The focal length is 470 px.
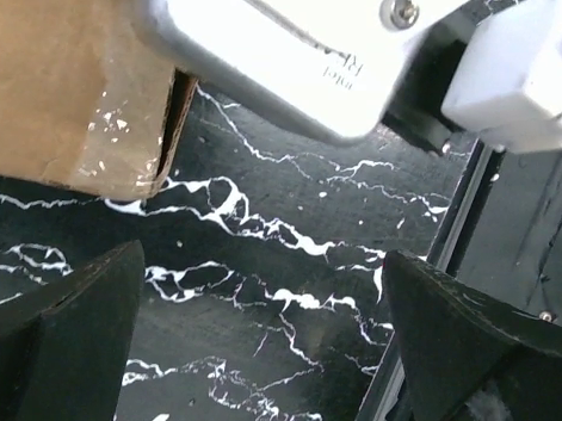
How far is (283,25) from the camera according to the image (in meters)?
0.063

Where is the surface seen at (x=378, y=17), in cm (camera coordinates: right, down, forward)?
(1.4, -2.7, 6.5)

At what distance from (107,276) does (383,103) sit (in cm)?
7.9

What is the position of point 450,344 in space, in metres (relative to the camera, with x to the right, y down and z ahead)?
(0.035, 0.028, 0.098)

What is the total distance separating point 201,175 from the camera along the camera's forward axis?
252 mm

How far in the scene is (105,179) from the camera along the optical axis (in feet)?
0.549

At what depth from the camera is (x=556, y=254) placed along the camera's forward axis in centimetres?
31.7

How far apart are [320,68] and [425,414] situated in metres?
0.088

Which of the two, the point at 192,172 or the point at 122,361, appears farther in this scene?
the point at 192,172

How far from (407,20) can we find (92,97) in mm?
125

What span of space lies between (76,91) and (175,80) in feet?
0.118

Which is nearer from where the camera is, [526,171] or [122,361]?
[122,361]

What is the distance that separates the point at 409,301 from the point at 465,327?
0.034m

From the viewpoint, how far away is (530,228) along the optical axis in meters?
0.310

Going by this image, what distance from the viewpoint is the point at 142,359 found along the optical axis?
0.263 meters

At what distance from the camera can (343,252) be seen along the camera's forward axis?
28.1 centimetres

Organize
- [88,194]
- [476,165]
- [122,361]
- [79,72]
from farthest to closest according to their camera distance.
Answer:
[476,165], [88,194], [79,72], [122,361]

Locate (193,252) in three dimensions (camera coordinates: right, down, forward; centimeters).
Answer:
(-4.9, 2.3, 25.9)

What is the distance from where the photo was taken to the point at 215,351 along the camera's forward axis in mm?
273

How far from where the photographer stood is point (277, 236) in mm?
269

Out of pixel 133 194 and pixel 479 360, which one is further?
pixel 133 194

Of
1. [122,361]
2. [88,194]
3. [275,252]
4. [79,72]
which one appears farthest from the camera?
[275,252]

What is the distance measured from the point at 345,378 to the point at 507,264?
0.131m
